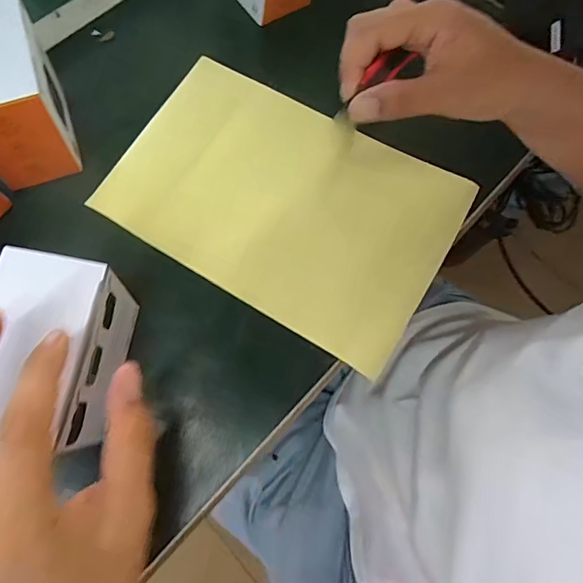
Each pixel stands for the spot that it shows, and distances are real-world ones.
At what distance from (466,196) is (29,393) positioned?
0.371 metres

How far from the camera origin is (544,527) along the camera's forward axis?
0.259m

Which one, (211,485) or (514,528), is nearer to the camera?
(514,528)

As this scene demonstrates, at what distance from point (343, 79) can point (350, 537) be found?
39.8 cm

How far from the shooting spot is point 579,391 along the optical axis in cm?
29.3

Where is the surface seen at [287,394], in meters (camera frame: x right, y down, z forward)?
(-0.010, 0.097, 0.494)

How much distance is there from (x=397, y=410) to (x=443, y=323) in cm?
11.8

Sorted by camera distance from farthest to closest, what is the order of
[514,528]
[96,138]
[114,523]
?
[96,138], [514,528], [114,523]

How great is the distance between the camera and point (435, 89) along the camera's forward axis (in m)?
0.271

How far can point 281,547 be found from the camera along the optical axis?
0.484 metres

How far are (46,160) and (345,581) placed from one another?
446mm

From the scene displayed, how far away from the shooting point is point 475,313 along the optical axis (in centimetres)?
53.2

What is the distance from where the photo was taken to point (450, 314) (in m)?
0.535

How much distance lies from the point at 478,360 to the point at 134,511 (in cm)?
27.4

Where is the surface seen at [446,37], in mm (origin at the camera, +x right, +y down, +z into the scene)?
(91, -153, 269)

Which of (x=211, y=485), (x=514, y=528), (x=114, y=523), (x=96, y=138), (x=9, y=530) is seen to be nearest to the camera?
(x=9, y=530)

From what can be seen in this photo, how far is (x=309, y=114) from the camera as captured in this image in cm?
42.1

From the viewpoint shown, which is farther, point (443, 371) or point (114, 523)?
point (443, 371)

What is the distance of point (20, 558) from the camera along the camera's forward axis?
175 millimetres

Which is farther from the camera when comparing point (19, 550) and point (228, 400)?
point (228, 400)

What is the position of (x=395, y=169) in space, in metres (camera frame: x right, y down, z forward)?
(0.091, -0.115, 0.425)

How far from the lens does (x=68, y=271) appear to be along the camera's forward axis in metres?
0.245

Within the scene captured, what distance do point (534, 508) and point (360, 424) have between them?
0.215 metres
